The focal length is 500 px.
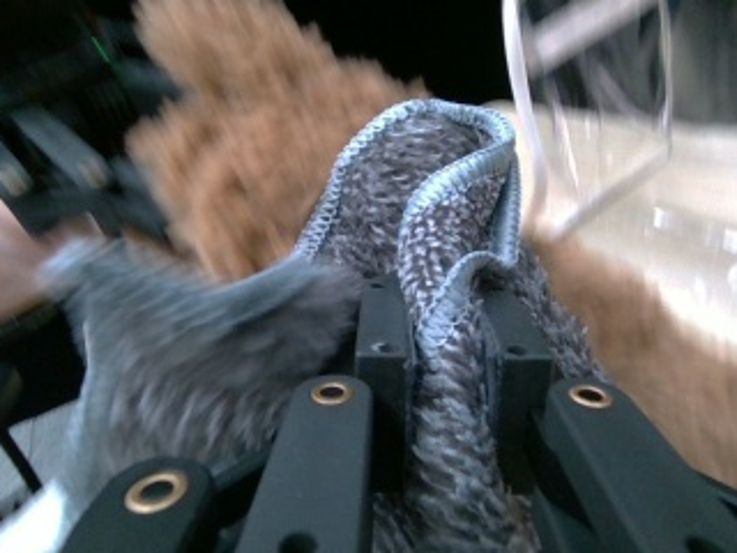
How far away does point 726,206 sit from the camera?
0.370m

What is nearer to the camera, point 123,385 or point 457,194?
point 123,385

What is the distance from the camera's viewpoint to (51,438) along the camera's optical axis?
1.498 metres

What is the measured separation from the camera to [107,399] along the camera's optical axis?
93 mm

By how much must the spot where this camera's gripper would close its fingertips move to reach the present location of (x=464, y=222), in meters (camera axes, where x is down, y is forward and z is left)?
(-0.019, 0.005, -0.011)

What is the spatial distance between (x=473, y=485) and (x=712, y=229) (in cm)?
37.1

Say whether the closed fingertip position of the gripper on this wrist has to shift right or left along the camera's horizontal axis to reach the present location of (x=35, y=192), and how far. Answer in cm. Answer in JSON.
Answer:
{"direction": "left", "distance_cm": 11.6}

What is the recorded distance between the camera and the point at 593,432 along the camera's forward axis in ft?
0.204

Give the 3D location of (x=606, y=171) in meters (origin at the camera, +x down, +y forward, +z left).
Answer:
(-0.097, 0.454, -0.220)

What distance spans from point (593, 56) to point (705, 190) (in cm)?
14.2

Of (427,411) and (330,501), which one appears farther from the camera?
(427,411)

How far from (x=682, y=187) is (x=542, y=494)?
422 mm

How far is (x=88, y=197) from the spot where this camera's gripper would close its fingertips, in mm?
111

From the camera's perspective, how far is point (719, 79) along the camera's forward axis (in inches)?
53.38

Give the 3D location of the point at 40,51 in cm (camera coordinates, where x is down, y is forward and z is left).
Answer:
(-8.1, 18.2, 11.8)

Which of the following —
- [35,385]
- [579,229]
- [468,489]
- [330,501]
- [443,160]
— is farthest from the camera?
[35,385]

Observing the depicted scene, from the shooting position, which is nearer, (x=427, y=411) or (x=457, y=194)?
(x=427, y=411)

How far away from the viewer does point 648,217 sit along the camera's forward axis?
1.273 feet

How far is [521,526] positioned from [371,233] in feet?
0.252

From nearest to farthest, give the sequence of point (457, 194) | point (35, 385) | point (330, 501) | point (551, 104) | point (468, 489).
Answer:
point (330, 501) → point (468, 489) → point (457, 194) → point (551, 104) → point (35, 385)

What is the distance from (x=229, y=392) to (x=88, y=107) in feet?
0.479

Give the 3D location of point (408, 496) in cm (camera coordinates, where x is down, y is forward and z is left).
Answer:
(3.3, 7.6, -0.6)

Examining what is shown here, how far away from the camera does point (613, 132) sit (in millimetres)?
406

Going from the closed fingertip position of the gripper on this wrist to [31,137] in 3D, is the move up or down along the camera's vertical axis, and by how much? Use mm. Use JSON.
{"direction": "up", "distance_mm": 52}

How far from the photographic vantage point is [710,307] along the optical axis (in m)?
0.299

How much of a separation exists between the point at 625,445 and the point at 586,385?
1.4 centimetres

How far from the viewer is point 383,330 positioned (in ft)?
0.273
